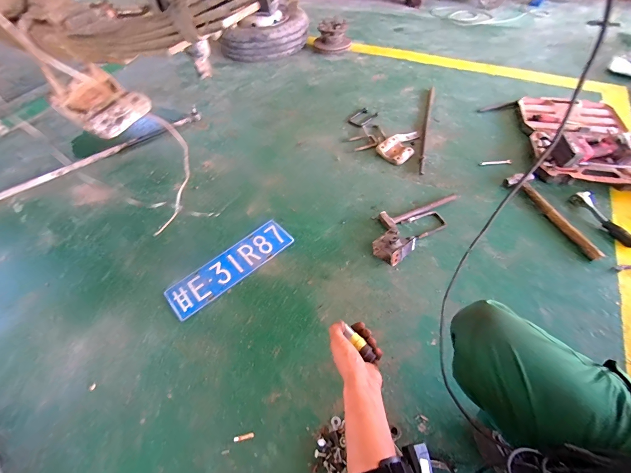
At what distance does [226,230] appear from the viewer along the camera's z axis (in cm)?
106.1

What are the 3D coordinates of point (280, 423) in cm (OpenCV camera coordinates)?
(-8.4, 45.0, 69.9)

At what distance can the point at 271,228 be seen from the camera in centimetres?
104.0

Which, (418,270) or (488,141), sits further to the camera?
(488,141)

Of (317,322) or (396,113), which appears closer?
(317,322)

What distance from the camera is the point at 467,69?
160.3 centimetres

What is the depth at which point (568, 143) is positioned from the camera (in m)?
1.049

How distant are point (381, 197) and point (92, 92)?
0.889 m

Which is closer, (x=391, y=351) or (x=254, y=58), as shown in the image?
(x=391, y=351)

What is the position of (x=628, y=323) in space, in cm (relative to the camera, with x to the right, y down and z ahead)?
(83.4, 23.3, 77.5)

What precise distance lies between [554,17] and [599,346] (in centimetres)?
223.5

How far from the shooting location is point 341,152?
1.321 m

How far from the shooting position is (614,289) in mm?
834

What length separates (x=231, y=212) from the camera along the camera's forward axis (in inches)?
43.36

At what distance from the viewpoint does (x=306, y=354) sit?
78.6 centimetres

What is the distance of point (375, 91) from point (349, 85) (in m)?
0.139

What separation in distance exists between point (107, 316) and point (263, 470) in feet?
2.041

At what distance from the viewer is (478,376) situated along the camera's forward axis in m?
0.476

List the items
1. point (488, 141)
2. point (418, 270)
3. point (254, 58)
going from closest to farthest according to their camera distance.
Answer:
1. point (418, 270)
2. point (488, 141)
3. point (254, 58)

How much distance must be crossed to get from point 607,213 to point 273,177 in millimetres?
1176

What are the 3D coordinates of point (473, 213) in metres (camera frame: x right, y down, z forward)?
(0.559, -0.082, 1.027)

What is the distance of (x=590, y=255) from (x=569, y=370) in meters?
0.685

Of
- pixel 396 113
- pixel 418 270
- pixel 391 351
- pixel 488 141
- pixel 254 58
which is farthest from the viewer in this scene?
pixel 254 58
